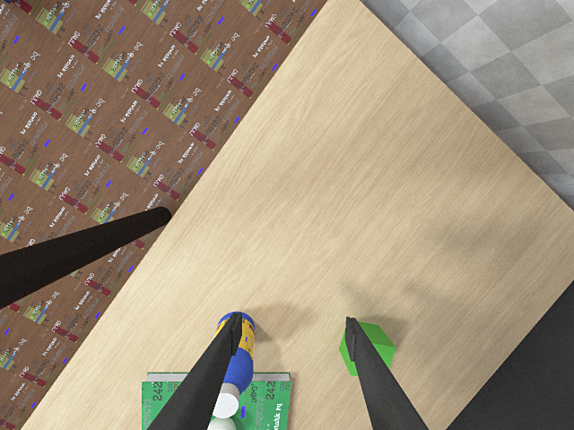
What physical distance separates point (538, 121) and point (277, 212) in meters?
0.390

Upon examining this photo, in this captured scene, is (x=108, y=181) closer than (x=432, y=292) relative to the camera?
No

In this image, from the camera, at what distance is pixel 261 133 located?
0.350 metres

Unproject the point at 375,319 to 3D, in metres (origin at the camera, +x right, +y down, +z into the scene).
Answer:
(0.147, 0.174, 0.415)

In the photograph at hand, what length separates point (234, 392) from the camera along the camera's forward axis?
263 mm

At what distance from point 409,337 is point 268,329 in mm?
243

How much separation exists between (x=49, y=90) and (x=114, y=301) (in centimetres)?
121.4

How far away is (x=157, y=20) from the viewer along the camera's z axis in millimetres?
1058

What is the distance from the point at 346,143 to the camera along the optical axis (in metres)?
0.365

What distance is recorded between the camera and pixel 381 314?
0.415m

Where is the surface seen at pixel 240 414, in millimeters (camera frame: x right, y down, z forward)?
(-73, 316, 394)

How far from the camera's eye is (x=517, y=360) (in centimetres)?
49.6

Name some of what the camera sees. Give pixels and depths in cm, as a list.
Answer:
- book (254,402): 39.4 cm
- bottle (237,369): 28.6 cm

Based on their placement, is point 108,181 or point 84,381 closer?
point 84,381

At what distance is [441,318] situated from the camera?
1.404ft

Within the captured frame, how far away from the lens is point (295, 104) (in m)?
0.349

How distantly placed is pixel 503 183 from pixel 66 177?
1.518m

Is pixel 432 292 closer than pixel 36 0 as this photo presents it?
Yes
